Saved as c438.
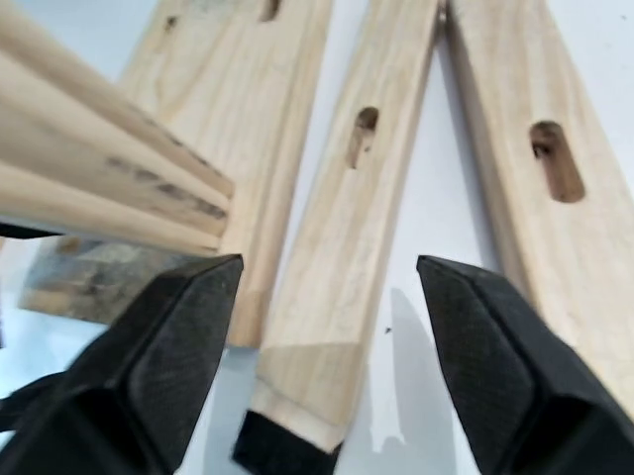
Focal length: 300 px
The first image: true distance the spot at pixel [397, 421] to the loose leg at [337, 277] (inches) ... 2
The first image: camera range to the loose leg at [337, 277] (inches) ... 4
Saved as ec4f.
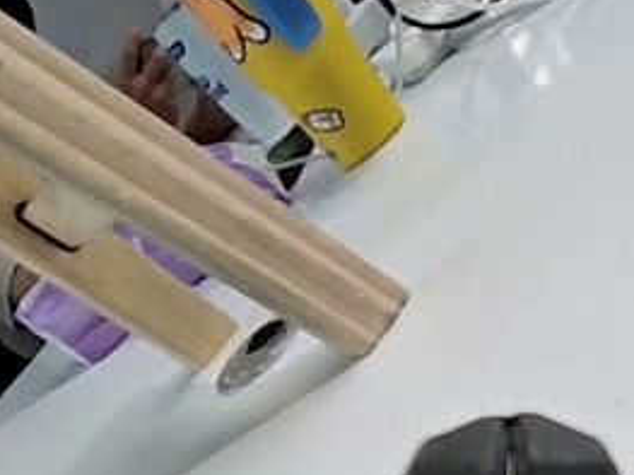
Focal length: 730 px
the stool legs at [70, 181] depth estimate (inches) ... 12
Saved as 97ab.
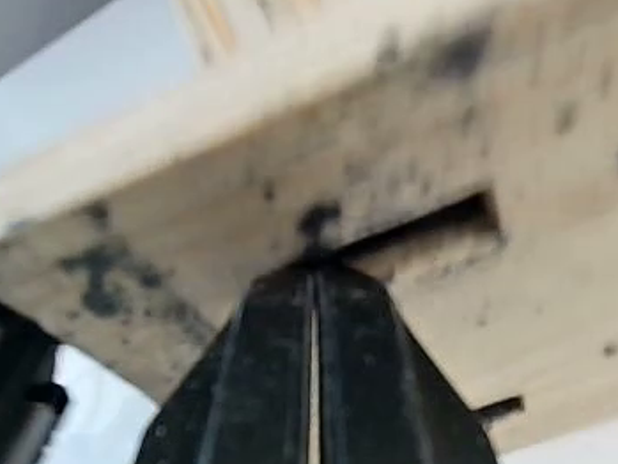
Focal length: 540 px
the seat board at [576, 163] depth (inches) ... 3
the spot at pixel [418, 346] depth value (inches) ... 3
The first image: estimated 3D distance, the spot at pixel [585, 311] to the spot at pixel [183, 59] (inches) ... 10
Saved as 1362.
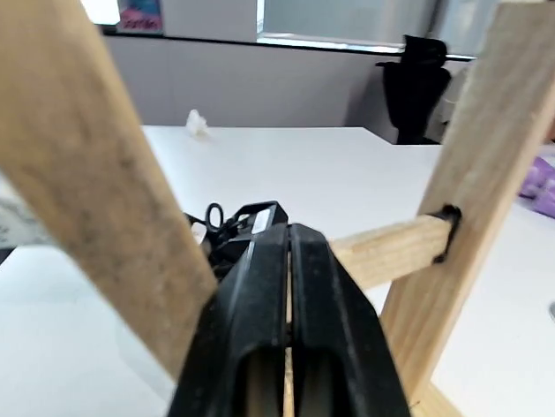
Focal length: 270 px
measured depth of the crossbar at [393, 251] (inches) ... 5
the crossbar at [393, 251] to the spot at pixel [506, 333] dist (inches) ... 8
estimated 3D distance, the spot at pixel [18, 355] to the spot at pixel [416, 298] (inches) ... 12
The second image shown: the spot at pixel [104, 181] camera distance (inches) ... 12
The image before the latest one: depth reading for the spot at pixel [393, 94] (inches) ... 3
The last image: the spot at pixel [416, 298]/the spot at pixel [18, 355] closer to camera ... spot at pixel [416, 298]
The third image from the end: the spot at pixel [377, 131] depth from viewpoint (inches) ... 23
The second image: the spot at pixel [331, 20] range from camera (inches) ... 22
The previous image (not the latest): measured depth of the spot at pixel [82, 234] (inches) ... 3
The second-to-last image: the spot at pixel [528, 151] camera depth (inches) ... 3
